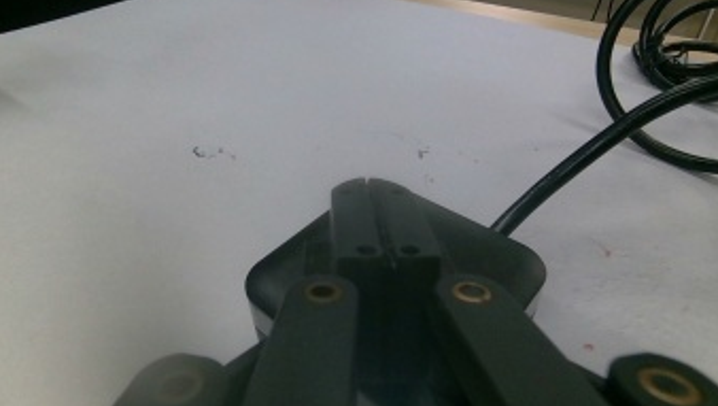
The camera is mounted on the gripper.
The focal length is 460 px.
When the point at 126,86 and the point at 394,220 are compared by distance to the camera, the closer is the point at 394,220.
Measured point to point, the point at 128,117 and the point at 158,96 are 3 cm apart.
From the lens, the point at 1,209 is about 23 cm away.
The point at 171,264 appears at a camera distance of 20 cm.
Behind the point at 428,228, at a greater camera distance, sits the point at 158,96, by 23 cm.
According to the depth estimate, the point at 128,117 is 30 cm from the camera.
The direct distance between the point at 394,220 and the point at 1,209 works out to 24 cm.
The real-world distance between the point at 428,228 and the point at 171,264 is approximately 15 cm.
